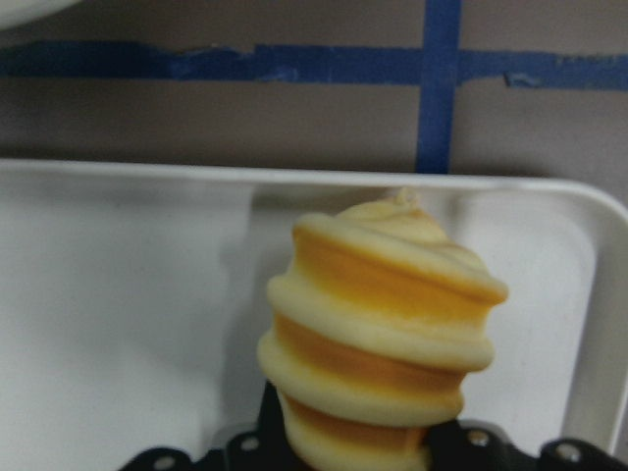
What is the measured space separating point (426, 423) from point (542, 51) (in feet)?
0.345

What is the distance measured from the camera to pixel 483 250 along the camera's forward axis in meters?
0.140

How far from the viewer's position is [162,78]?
12.9 centimetres

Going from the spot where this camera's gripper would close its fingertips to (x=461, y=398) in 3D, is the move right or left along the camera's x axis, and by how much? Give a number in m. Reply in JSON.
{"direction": "right", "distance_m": 0.026}

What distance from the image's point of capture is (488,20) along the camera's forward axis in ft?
0.410

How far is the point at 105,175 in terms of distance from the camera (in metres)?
0.129

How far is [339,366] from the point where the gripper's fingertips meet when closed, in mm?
58

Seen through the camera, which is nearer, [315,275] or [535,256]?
[315,275]

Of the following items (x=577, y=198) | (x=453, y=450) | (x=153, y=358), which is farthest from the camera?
(x=153, y=358)

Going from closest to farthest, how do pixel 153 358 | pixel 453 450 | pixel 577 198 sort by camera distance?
pixel 453 450, pixel 577 198, pixel 153 358

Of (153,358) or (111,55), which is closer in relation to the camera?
(111,55)

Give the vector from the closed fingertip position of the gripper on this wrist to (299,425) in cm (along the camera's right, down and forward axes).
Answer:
(-1.6, -1.1, -4.8)

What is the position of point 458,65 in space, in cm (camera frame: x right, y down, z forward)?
(4.0, -4.8, 12.8)

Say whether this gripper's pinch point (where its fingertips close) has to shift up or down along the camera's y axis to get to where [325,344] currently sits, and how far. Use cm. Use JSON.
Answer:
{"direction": "up", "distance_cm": 3.1}

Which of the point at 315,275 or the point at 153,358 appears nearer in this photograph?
the point at 315,275

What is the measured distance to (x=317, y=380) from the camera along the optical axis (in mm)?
109

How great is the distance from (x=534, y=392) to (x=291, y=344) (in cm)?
9.2

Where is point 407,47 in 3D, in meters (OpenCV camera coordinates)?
(0.025, -0.052, 0.127)

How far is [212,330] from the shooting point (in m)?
0.147

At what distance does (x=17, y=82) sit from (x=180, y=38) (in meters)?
0.048

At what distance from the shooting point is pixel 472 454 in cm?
10.5

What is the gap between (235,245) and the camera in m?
0.140

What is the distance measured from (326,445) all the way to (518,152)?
9.7 centimetres

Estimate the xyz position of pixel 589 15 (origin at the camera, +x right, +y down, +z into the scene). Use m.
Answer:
(0.075, -0.061, 0.124)

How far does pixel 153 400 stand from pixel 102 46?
0.367 feet

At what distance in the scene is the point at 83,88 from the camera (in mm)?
129

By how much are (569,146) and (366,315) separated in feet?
0.266
